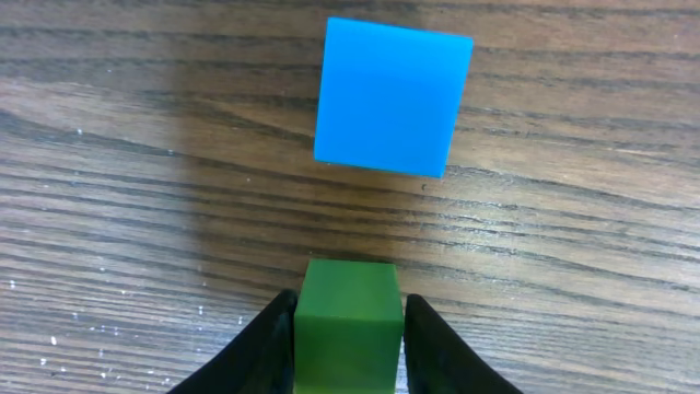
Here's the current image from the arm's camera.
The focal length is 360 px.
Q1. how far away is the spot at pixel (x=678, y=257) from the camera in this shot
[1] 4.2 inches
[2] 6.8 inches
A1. [1]

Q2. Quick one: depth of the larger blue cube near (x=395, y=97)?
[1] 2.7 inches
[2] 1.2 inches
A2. [1]

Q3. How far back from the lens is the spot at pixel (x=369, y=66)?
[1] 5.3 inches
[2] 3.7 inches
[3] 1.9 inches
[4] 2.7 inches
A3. [4]

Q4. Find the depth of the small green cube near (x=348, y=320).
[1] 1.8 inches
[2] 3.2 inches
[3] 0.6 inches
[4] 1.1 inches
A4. [2]

